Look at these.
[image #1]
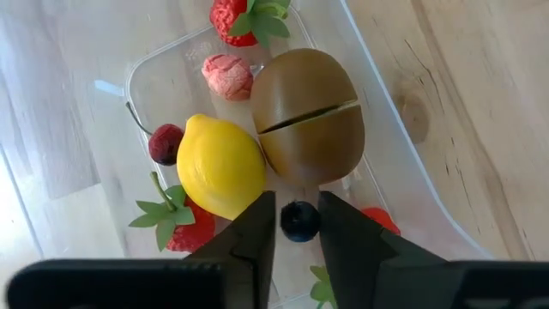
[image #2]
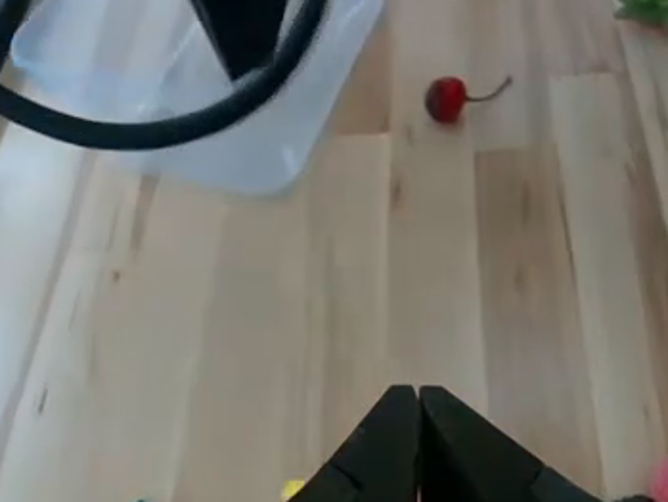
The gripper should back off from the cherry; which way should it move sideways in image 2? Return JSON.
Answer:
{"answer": "left"}
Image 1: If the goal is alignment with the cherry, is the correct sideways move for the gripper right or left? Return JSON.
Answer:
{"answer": "left"}
